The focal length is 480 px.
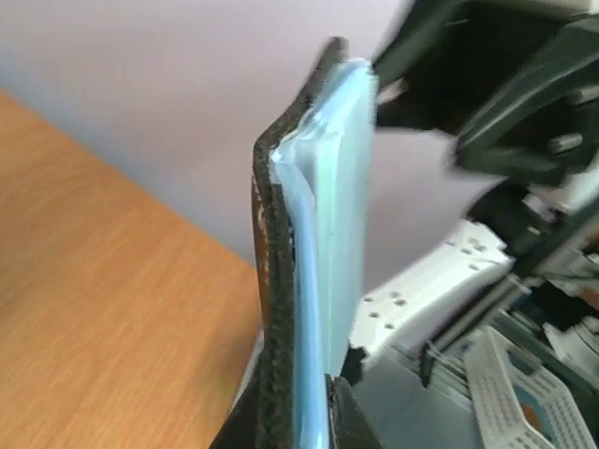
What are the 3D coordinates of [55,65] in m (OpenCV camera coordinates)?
(-0.365, -0.238, 0.715)

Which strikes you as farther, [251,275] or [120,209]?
[251,275]

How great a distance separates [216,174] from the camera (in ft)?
2.441

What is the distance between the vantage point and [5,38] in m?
0.712

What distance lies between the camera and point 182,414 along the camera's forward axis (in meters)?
0.479

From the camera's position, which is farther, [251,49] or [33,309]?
[251,49]

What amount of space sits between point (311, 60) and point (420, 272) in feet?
1.123

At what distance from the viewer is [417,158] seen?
70.5cm

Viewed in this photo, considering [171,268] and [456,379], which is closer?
[171,268]

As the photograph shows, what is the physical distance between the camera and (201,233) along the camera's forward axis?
0.746 meters

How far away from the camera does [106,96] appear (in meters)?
0.721

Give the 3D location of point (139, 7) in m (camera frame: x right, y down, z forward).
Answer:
(-0.224, -0.302, 0.670)

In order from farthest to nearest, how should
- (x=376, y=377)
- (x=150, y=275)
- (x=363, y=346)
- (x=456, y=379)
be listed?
(x=456, y=379) > (x=376, y=377) > (x=150, y=275) > (x=363, y=346)

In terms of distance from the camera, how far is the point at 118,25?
0.682m

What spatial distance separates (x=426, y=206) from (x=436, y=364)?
286mm

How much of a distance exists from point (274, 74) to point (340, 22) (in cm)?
11.3

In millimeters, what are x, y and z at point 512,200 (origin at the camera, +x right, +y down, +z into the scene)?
(230, -26, 520)

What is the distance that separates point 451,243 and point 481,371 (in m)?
0.456

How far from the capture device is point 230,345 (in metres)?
0.597

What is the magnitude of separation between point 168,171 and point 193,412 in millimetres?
393

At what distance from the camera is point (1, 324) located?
43.5 cm

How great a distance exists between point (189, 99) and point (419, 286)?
0.435 m

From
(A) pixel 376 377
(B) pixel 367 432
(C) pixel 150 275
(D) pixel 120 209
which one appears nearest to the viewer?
(B) pixel 367 432
